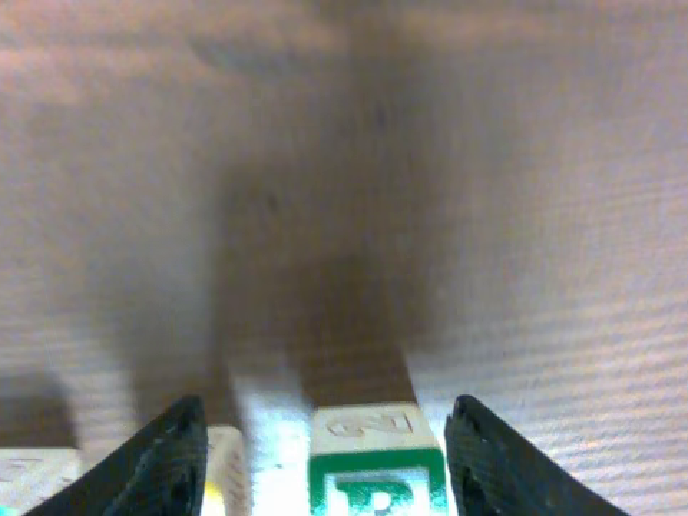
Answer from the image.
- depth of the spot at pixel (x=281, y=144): 12.8 cm
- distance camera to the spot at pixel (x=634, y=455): 13.3 cm
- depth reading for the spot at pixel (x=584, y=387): 13.3 cm
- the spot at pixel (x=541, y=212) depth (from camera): 13.1 cm
